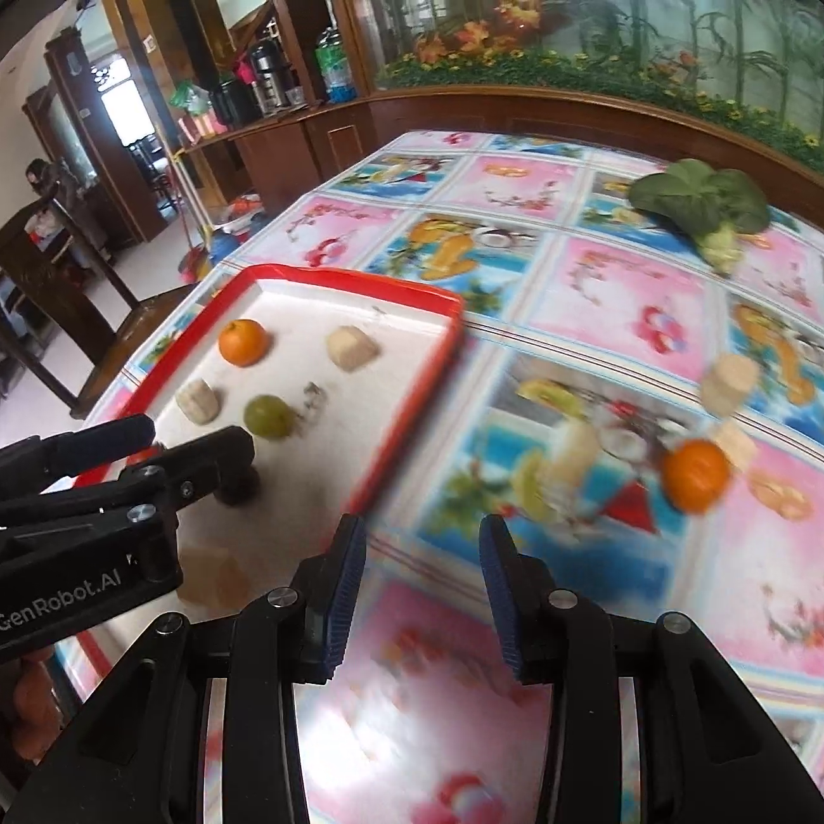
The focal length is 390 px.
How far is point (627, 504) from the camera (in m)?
0.165
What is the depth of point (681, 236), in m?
0.274
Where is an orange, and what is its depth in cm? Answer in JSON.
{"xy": [697, 470], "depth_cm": 13.9}
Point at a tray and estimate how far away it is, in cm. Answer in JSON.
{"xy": [324, 473], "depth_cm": 20.0}
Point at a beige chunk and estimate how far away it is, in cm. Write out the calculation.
Pixel: (348, 347)
Edges: (333, 331), (366, 364)
Apparent span = sqrt((366 - 333)**2 + (364 - 331)**2) = 47 px
Real span ~ 2.8 cm
Depth = focal length * real span / apparent span = 390 * 2.8 / 47 = 23.2 cm
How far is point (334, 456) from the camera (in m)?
0.204
